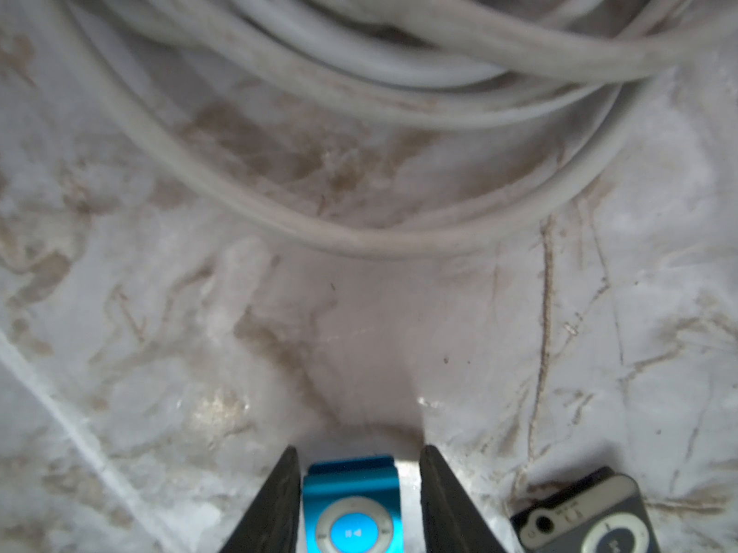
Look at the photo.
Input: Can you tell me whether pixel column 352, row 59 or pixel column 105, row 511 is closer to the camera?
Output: pixel column 352, row 59
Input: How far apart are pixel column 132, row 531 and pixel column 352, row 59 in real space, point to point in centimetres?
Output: 14.1
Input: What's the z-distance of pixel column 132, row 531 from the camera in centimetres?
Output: 9.3
